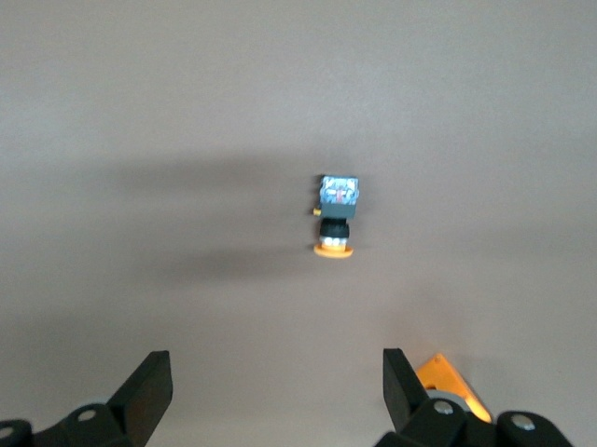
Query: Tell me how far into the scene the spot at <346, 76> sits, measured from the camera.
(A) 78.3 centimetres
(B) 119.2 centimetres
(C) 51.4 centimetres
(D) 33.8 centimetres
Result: D
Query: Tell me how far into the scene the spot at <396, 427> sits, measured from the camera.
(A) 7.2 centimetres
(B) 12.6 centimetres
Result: B
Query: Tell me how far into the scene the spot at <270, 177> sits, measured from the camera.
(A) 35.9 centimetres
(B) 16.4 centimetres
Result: A
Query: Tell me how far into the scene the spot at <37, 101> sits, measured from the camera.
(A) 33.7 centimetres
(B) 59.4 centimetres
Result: A
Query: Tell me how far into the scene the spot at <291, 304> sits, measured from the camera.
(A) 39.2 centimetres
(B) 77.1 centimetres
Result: A
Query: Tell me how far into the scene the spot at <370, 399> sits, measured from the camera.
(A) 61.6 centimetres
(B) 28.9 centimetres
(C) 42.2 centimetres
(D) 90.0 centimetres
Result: C
